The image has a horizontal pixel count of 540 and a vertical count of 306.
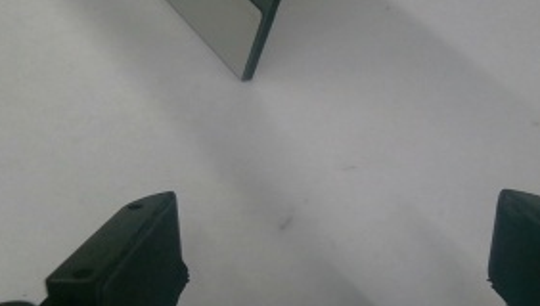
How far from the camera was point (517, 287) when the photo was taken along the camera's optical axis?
0.266 feet

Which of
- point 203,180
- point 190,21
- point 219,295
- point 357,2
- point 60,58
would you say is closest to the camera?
point 219,295

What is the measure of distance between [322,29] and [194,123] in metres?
0.082

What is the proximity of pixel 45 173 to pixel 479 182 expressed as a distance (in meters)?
0.151

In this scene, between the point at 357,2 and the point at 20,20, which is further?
the point at 357,2

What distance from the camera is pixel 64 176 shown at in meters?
0.131

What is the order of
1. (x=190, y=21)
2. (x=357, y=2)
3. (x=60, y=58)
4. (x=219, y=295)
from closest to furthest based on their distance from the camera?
1. (x=219, y=295)
2. (x=60, y=58)
3. (x=190, y=21)
4. (x=357, y=2)

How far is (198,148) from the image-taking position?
0.145m

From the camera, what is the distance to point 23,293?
109 mm

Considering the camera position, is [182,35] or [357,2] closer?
[182,35]

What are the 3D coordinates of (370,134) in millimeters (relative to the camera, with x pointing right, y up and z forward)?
(39, 7, 161)

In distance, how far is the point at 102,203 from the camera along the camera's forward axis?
0.417 ft

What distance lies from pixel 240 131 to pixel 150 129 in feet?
0.101

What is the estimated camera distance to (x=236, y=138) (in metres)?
0.150

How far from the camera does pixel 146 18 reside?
0.181 m

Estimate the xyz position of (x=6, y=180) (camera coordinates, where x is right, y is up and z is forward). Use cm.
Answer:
(-7.7, -0.8, 12.8)

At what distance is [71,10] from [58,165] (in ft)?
0.251

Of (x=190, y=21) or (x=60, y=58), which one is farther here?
(x=190, y=21)

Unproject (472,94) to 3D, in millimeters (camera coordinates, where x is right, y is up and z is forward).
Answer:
(92, 27, 185)

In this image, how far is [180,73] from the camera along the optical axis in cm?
16.5

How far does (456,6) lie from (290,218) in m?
0.169

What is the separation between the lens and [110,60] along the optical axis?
164 mm

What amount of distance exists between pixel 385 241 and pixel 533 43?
0.535ft
